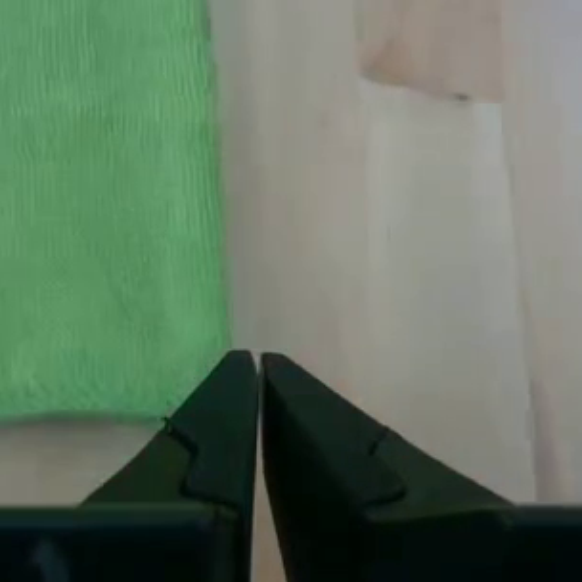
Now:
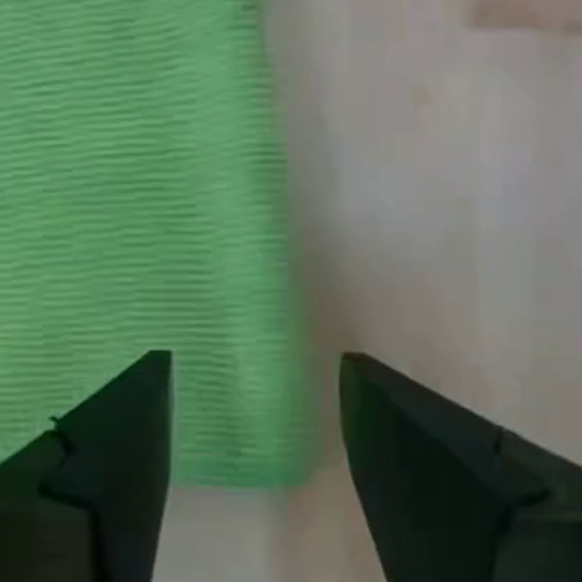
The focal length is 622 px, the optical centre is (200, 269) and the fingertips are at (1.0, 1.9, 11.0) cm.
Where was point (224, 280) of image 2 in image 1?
[164, 237]
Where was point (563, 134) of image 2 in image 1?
[428, 168]
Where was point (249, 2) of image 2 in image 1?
[206, 17]
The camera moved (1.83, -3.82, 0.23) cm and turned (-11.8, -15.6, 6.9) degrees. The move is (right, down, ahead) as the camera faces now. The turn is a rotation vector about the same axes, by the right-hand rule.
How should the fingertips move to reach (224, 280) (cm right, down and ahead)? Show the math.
Same point in image 1: (164, 237)
Lens distortion: small
Corrected for the turn = (164, 237) rotated by (11.8, 15.6, -6.9) degrees = (325, 97)
Shift in y = 97 − 280 = -183 px
Pixels from centre = 97 − 269 = -172 px
Depth = (focal length × move down − pixels from centre × move ahead) ÷ shift = (622 × (-3.82) − (-172) × 0.23) ÷ (-183) = (-2376.04 − (-39.56)) ÷ (-183) = -2336.48 ÷ (-183) = 12.8 cm
Right of the camera = (x − centre x) × depth ÷ focal length = (224 − 200) × 12.8 ÷ 622 = 0.5 cm
Down from the camera = (y − centre y) × depth ÷ focal length = (280 − 269) × 12.8 ÷ 622 = 0.2 cm
From the fingertips = (right, down, depth) − fingertips = (0.5, 0.2, 12.8) − (1.0, 1.9, 11.0) = (-0.5, -1.7, 1.8) cm
Between the fingers? no
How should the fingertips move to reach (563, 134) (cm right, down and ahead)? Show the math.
Same point in image 1: (428, 168)
Lens distortion: small
Corrected for the turn = (428, 168) rotated by (11.8, 15.6, -6.9) degrees = (646, -45)
Shift in y = -45 − 134 = -179 px
Pixels from centre = -45 − 269 = -314 px
Depth = (focal length × move down − pixels from centre × move ahead) ÷ shift = (622 × (-3.82) − (-314) × 0.23) ÷ (-179) = (-2376.04 − (-72.22)) ÷ (-179) = -2303.82 ÷ (-179) = 12.9 cm
Right of the camera = (x − centre x) × depth ÷ focal length = (563 − 200) × 12.9 ÷ 622 = 7.5 cm
Down from the camera = (y − centre y) × depth ÷ focal length = (134 − 269) × 12.9 ÷ 622 = -2.8 cm
From the fingertips = (right, down, depth) − fingertips = (7.5, -2.8, 12.9) − (1.0, 1.9, 11.0) = (6.5, -4.7, 1.9) cm
Between the fingers? no
